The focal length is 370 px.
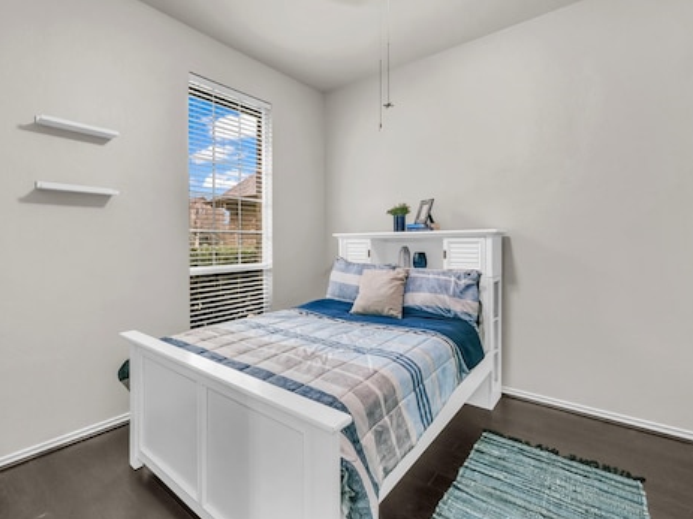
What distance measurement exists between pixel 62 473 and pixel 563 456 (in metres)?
2.73

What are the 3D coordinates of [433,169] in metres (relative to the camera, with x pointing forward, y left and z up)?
(3.36, -0.76, 0.81)

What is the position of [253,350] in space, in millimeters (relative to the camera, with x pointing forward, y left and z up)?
(1818, 472, -457)

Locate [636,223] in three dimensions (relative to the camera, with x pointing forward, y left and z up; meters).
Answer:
(2.57, -1.89, 0.24)

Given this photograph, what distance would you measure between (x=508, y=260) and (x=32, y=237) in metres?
3.27

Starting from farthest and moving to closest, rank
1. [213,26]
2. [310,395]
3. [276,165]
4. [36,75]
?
1. [276,165]
2. [213,26]
3. [36,75]
4. [310,395]

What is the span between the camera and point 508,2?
8.72 feet

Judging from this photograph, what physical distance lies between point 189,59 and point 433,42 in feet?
6.54

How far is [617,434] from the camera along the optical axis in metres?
2.48

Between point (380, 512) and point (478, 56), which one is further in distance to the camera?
point (478, 56)

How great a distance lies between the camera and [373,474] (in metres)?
1.25

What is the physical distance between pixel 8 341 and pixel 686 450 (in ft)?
12.9

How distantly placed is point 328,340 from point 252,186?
6.37ft

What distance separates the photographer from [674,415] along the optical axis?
2484mm

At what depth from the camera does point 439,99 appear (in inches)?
130

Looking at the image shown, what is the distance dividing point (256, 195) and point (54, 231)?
170 centimetres

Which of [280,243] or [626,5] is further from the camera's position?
[280,243]

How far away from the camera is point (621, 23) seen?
258 centimetres

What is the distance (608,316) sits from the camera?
8.79 feet

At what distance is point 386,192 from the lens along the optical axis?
3.66 metres

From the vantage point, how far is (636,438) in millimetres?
2428

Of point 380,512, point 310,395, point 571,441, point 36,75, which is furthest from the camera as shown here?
point 571,441

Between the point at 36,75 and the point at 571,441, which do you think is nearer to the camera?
the point at 36,75
